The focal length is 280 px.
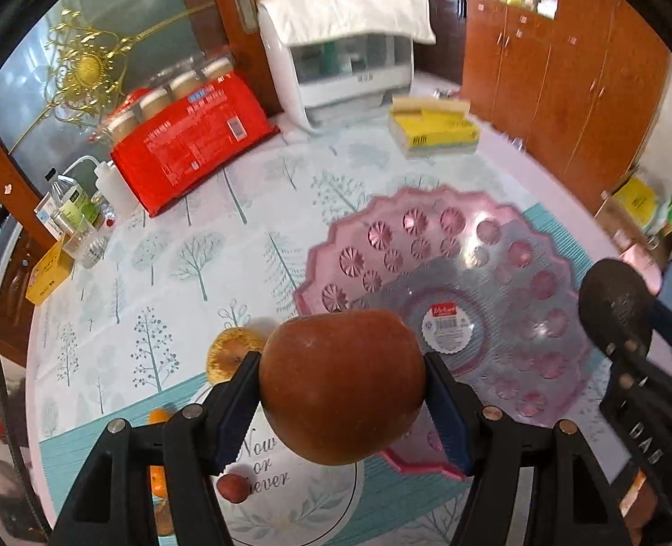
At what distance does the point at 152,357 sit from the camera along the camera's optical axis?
0.291 metres

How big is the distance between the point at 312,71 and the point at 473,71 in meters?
1.917

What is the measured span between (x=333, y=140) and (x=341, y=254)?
305 mm

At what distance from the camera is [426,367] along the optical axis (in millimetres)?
103

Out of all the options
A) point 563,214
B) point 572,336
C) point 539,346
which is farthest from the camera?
point 563,214

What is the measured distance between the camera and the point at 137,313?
0.330 metres

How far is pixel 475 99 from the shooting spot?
5.419 ft

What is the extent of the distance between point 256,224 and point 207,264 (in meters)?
0.090

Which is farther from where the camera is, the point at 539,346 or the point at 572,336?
the point at 539,346

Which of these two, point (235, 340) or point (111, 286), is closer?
point (235, 340)

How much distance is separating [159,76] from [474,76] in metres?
2.063

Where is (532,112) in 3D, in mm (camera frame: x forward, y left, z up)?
(1254, -1256, 1057)

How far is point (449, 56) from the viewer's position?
2.044 meters

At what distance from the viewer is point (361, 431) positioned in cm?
8.4

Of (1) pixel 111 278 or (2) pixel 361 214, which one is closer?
(2) pixel 361 214

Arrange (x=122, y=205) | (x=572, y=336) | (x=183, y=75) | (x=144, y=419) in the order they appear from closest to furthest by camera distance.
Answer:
(x=572, y=336) < (x=144, y=419) < (x=183, y=75) < (x=122, y=205)

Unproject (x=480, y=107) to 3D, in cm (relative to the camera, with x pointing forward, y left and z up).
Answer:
(165.4, -108.9, 127.9)

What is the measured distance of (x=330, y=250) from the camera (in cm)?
26.1

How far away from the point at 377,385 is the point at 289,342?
34 millimetres

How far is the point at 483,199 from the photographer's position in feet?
0.879

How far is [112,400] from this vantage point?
26.1 centimetres

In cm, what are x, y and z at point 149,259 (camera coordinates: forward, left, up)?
(38.4, 30.5, 2.5)

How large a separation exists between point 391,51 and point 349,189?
1.013 ft
